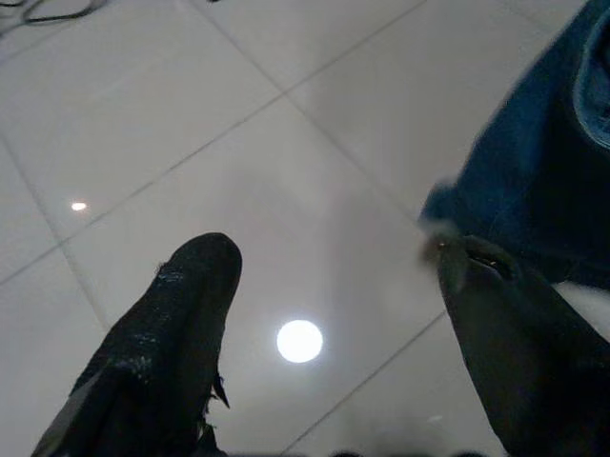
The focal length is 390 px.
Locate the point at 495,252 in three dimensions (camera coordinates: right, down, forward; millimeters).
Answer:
(40, 5, 83)

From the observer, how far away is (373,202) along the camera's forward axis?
2.356ft

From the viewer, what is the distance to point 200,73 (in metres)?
0.866

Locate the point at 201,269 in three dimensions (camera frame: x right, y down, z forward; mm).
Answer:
(-22, 9, 81)

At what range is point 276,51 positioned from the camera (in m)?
0.876

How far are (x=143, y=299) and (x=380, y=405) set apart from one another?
60.2 centimetres

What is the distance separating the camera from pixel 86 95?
86.9 centimetres

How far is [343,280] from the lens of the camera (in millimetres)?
668

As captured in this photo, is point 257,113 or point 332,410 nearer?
point 332,410

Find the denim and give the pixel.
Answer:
(543, 161)

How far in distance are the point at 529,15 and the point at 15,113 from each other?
3.877 ft

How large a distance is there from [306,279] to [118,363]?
2.019 feet

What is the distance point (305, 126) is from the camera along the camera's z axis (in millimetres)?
799

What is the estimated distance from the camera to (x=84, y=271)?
707 millimetres

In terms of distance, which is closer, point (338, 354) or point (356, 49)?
point (338, 354)

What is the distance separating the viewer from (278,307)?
650mm

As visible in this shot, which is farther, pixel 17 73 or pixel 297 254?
pixel 17 73

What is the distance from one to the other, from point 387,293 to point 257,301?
0.717ft
